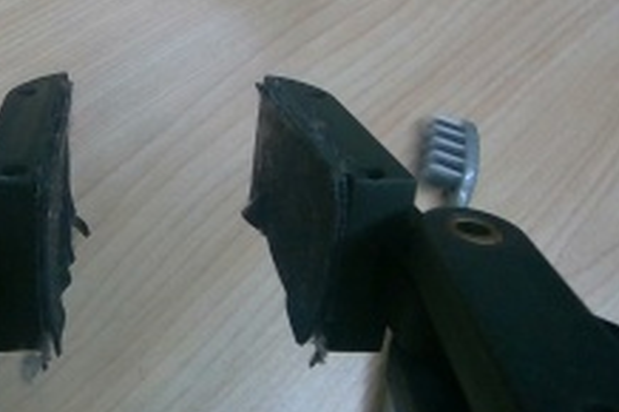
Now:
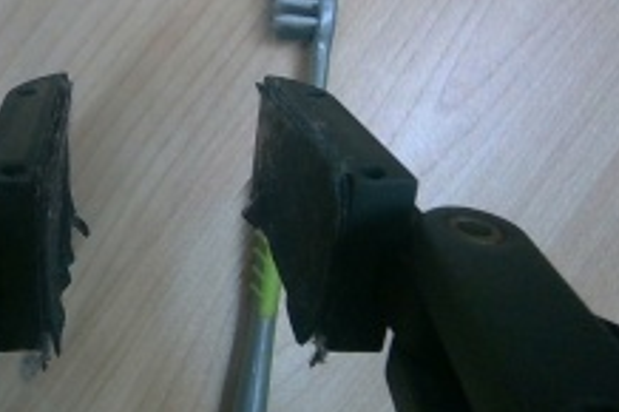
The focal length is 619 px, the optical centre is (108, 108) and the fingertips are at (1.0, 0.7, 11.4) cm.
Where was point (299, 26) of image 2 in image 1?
[447, 176]
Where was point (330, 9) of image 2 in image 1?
[473, 169]
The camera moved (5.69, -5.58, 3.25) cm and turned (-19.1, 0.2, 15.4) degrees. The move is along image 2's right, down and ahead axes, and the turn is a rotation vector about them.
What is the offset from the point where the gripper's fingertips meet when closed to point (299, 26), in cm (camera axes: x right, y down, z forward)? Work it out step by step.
Same point in image 1: (447, 176)
Lens distortion: small
Corrected for the turn = (447, 176) rotated by (19.1, -0.2, -15.4) degrees = (437, -128)
Parallax in y = -128 - 26 = -154 px
Pixels from centre = -128 - 108 = -236 px
Depth = (focal length * move down - pixels from centre * move ahead) / parallax = (619 * (-5.58) - (-236) * 3.25) / (-154) = (-3454.02 - (-767)) / (-154) = -2687.02 / (-154) = 17.4 cm
Right of the camera = (x - centre x) * depth / focal length = (299 - 108) * 17.4 / 619 = 5.4 cm
Down from the camera = (y - centre y) * depth / focal length = (26 - 108) * 17.4 / 619 = -2.3 cm
Offset = (right, down, depth) - fingertips = (5.4, -2.3, 17.4) - (1.0, 0.7, 11.4) = (4.4, -3.0, 6.0) cm
Would closing now pinch that exact spot? no
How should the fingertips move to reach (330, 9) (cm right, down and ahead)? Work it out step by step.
Same point in image 1: (473, 169)
Lens distortion: small
Corrected for the turn = (473, 169) rotated by (19.1, -0.2, -15.4) degrees = (463, -143)
Parallax in y = -143 - 9 = -152 px
Pixels from centre = -143 - 108 = -251 px
Depth = (focal length * move down - pixels from centre * move ahead) / parallax = (619 * (-5.58) - (-251) * 3.25) / (-152) = (-3454.02 - (-815.75)) / (-152) = -2638.27 / (-152) = 17.4 cm
Right of the camera = (x - centre x) * depth / focal length = (330 - 108) * 17.4 / 619 = 6.2 cm
Down from the camera = (y - centre y) * depth / focal length = (9 - 108) * 17.4 / 619 = -2.8 cm
Offset = (right, down, depth) - fingertips = (6.2, -2.8, 17.4) - (1.0, 0.7, 11.4) = (5.2, -3.5, 6.0) cm
Would closing now pinch that exact spot? no
